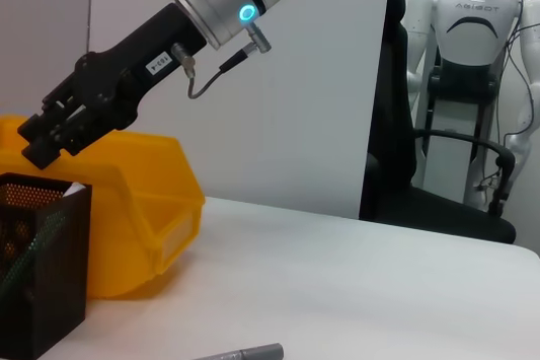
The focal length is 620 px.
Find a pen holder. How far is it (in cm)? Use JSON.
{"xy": [44, 224], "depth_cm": 41.5}
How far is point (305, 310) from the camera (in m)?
0.543
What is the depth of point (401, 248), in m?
0.728
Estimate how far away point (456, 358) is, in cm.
49.0
